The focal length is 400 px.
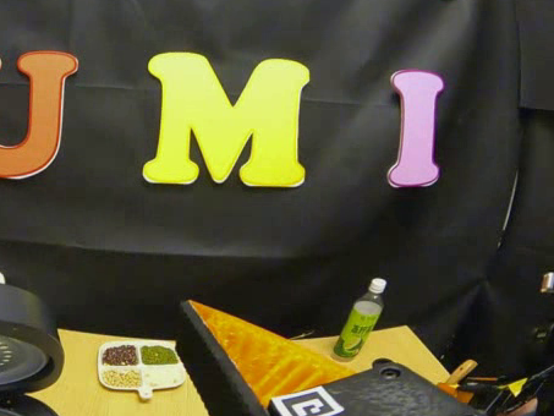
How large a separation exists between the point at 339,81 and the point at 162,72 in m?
0.375

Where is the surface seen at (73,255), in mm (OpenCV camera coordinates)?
(-394, 119, 702)

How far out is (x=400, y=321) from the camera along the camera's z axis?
1014 mm

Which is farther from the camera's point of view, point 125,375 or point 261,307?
point 261,307

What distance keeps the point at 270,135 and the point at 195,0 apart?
0.338m

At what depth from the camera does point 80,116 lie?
25.31 inches

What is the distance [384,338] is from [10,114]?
974 millimetres

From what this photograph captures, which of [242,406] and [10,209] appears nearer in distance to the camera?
[242,406]

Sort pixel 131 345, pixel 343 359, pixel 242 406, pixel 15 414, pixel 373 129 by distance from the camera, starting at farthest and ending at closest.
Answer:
pixel 373 129, pixel 343 359, pixel 131 345, pixel 15 414, pixel 242 406

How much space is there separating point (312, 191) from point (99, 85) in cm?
49.8

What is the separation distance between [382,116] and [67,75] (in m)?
0.661

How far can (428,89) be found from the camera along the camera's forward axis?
81.1cm

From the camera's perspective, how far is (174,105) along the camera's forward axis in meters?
0.698

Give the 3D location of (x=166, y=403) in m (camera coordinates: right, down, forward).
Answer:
(-0.133, 0.361, 0.546)

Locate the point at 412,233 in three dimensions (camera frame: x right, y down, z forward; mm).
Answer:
(344, 79, 929)

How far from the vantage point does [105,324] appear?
2.516 feet

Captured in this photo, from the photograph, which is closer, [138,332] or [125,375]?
[125,375]

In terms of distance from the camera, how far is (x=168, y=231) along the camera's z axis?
2.499 feet

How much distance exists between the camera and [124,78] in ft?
2.145

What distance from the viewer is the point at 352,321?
0.709 meters

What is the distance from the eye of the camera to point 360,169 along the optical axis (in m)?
0.837

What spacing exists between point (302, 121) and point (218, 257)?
1.167 ft

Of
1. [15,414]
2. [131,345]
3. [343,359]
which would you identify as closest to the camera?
[15,414]
